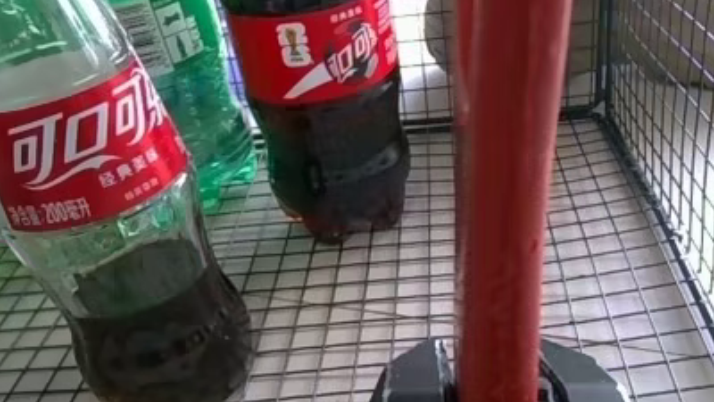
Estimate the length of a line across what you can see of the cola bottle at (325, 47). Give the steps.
Physical size: about 6.0 cm
Endpoints: (239, 64), (395, 34)
Size in pixels = sqrt((395 - 239)^2 + (64 - 34)^2) = 159 px
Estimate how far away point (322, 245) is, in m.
0.314
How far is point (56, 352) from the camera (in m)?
0.273
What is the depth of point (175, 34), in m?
0.282
